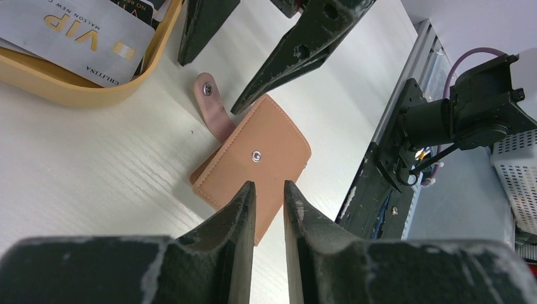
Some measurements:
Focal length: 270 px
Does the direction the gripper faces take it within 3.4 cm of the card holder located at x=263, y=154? No.
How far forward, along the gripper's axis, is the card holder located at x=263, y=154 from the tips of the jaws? About 5.9 cm.
